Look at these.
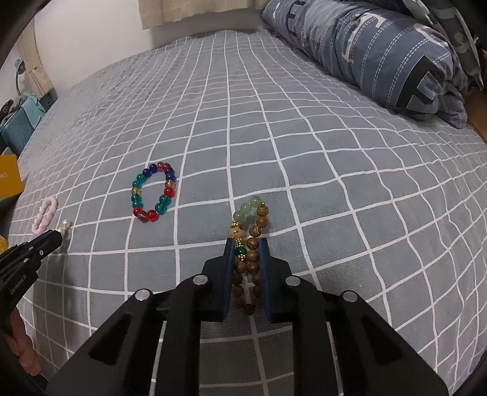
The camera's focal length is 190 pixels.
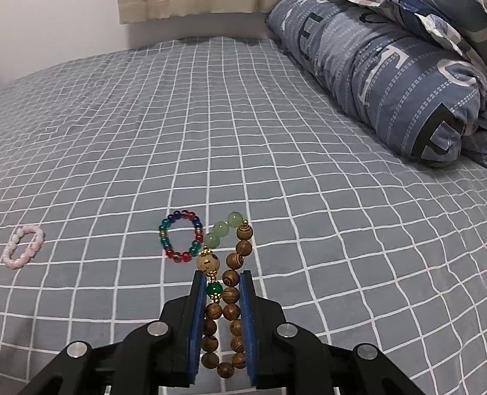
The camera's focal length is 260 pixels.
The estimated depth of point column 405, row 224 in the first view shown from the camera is 12.7 cm.
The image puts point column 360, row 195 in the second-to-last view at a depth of 14.8 cm.
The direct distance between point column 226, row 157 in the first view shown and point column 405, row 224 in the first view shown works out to 19.1 cm.
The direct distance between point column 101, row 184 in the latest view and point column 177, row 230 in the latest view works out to 16.9 cm.
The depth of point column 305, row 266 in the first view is 12.4 cm.
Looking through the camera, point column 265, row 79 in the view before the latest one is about 35.3 cm away.
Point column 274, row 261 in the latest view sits 26.8 cm from the camera.
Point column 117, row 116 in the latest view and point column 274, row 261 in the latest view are 51.9 cm apart.
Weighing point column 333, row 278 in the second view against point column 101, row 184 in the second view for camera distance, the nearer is point column 333, row 278 in the second view.
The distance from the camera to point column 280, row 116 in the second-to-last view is 23.5 cm.
